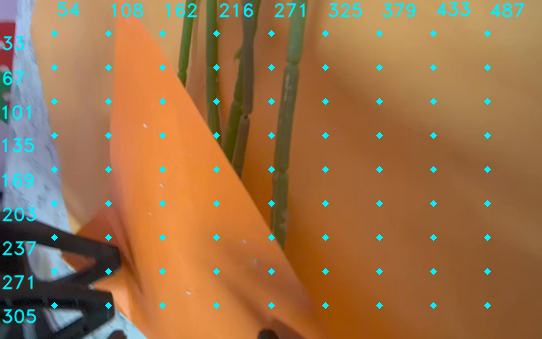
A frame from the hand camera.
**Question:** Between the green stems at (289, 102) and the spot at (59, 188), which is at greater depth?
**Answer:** spot at (59, 188)

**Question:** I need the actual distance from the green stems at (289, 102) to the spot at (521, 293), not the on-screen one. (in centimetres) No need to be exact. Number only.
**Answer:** 8

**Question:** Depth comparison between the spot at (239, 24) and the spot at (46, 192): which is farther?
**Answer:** spot at (46, 192)

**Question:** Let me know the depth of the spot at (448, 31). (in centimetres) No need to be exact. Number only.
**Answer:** 10

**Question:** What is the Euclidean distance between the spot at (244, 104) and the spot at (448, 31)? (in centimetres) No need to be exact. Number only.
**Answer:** 7

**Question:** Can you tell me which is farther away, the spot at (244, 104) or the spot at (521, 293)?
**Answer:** spot at (244, 104)

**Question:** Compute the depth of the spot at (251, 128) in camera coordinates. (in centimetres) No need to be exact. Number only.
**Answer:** 15

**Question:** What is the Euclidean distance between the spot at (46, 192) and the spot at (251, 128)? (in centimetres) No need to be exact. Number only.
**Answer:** 31

